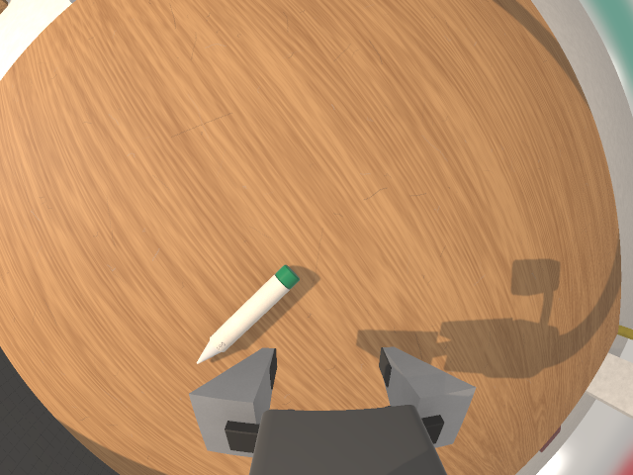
Checking the spot at pixel 476,107 against the marker at 250,312, the one with less depth is the marker at 250,312.
In camera coordinates, the spot at pixel 352,224 has a depth of 0.207 meters.
The spot at pixel 247,315 is at a depth of 0.182 meters.
Going straight from the marker at 250,312 to the spot at pixel 144,444 covers 0.218 meters.
The camera sees the spot at pixel 209,255 at a depth of 0.188 meters.
The spot at pixel 235,335 appears at a camera distance of 0.183 meters.
